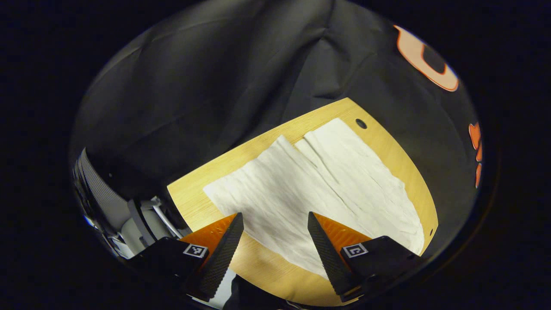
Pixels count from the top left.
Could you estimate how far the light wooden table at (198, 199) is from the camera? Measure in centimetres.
23.7 centimetres
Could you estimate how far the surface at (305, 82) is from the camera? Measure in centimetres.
55.1 centimetres
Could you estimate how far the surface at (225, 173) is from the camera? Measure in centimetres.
27.9 centimetres
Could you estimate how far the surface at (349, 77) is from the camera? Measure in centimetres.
44.5 centimetres
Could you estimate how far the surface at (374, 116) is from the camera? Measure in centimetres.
50.5 centimetres
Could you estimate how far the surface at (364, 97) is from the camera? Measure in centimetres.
47.8 centimetres
